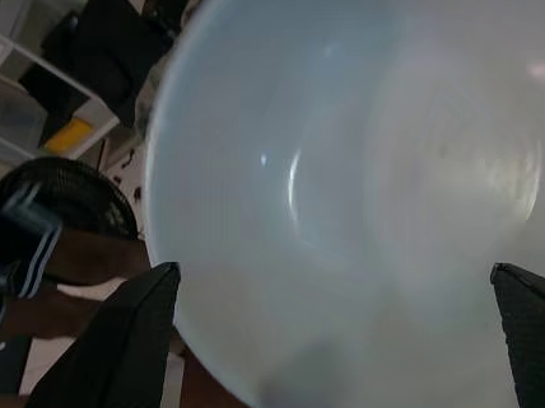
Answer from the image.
Point x=257, y=323 to point x=266, y=286, how far in millimeters? Reply in plain English.
Roughly 13 mm.
Is point x=162, y=378 or is point x=257, y=323 the farther one from the camera? Reply in plain English.
Farther: point x=257, y=323
Can you tell how far point x=354, y=130 is from the camera in millimeters? Reply in plain English.
I'd estimate 173 mm.
